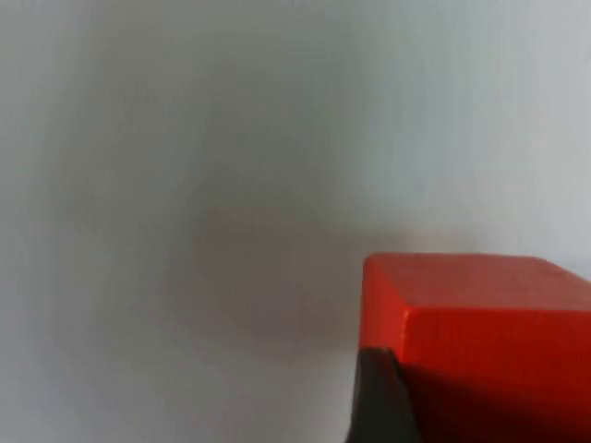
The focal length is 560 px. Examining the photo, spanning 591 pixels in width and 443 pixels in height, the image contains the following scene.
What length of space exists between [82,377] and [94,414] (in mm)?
14

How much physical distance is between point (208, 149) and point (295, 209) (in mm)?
34

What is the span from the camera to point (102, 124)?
18.2cm

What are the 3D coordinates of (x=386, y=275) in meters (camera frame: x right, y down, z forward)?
(0.024, 0.010, 0.147)

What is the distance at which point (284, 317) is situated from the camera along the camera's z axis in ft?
0.629

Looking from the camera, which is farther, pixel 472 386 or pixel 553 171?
pixel 553 171

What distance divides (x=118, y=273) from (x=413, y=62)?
119mm

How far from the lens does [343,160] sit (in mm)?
185

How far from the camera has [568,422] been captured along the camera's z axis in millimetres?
120

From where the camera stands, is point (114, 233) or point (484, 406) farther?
point (114, 233)

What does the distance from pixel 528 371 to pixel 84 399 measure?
0.474 ft

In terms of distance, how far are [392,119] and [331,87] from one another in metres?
0.022

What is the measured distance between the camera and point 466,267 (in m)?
0.160

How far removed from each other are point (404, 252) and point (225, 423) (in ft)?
0.280

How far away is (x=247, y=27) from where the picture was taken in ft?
0.581

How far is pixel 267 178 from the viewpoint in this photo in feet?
0.611

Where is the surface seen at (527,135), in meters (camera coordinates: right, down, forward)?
(0.076, -0.033, 0.185)

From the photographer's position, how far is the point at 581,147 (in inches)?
7.31

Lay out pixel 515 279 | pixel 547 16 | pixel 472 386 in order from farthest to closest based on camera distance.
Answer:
pixel 547 16 > pixel 515 279 > pixel 472 386

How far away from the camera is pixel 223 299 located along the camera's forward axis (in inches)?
7.51

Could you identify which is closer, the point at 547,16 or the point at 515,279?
the point at 515,279

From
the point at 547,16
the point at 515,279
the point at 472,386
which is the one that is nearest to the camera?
the point at 472,386

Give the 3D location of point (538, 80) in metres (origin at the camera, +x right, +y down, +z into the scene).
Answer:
(0.078, -0.050, 0.181)
